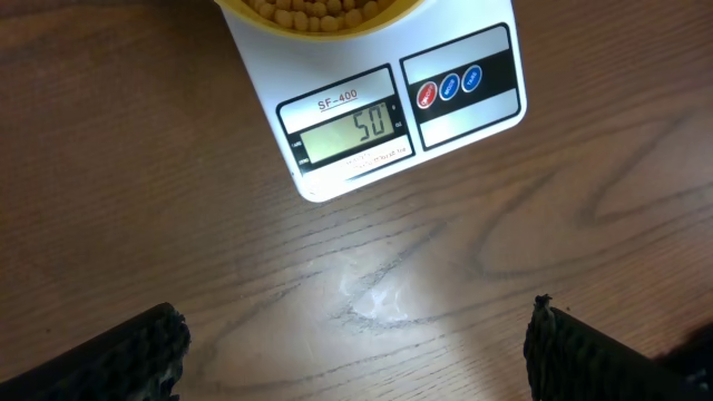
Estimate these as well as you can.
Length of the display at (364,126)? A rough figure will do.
That's around 51 mm.
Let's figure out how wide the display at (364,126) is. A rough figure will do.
roughly 18 mm
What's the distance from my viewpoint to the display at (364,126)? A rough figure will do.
Around 208 mm.
